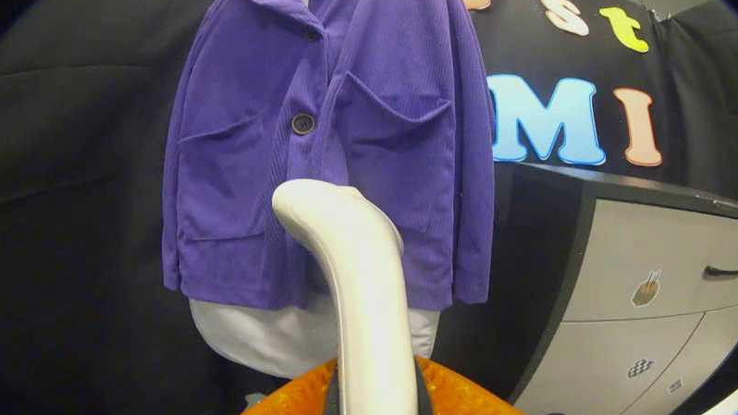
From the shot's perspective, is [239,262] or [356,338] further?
[239,262]

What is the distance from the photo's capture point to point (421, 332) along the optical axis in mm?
276

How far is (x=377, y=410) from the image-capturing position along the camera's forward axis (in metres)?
0.085

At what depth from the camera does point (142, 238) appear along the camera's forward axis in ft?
2.283

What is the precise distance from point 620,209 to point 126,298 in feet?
3.505

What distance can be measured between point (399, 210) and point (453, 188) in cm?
5.8

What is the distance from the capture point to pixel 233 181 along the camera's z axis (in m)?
0.311

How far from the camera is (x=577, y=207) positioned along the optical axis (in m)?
0.236

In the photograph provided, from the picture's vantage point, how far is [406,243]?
0.281 metres

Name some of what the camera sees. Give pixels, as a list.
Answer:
- dark handle (725, 269)
- grey drawer cabinet (663, 292)
- black cloth wall (53, 190)

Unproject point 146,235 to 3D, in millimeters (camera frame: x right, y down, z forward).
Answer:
(-647, 77, 707)

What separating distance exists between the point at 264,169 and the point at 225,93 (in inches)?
5.25

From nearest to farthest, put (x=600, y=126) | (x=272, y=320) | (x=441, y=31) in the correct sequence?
(x=441, y=31), (x=272, y=320), (x=600, y=126)

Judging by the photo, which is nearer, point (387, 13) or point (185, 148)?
point (387, 13)

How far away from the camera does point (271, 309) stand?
302 mm

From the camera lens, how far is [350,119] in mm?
268

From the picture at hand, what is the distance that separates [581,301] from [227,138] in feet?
1.438

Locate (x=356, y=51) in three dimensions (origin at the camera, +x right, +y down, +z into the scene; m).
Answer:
(-0.013, -0.178, 0.263)
